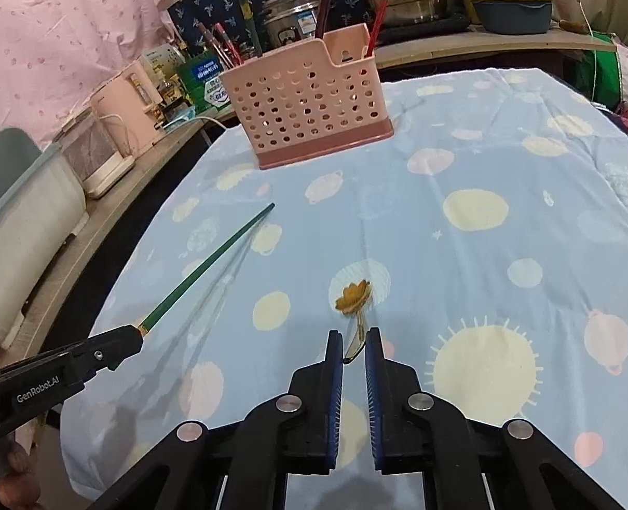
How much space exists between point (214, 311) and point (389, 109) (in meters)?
0.36

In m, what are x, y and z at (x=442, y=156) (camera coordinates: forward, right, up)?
(0.294, 0.127, 0.101)

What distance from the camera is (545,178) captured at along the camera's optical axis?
22.3 centimetres

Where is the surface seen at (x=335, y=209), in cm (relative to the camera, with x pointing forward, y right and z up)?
(29.8, 2.0, 4.2)

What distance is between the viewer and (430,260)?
21.7 cm

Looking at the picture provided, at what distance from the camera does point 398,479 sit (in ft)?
0.42

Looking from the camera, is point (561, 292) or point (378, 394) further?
point (561, 292)

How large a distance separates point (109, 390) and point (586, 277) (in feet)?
1.35

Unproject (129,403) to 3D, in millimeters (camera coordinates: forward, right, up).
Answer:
(232, -170, -130)

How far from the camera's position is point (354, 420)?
0.16 metres

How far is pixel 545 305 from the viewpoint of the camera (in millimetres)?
156

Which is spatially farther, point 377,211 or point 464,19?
point 464,19

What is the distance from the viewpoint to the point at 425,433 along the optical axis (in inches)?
2.60

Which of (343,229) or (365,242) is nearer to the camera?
(365,242)

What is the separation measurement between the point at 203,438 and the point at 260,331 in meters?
0.17

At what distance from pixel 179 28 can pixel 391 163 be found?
1413 mm

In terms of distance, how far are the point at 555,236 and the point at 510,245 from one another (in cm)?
3.8

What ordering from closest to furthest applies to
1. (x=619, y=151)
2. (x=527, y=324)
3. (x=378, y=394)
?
(x=378, y=394)
(x=527, y=324)
(x=619, y=151)

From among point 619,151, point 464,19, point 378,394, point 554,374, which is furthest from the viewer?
point 464,19

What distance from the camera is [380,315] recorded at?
203mm

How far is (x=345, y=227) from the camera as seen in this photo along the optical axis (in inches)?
10.84

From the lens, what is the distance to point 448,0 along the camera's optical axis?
25.43 inches

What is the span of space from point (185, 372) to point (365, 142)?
1.048 ft
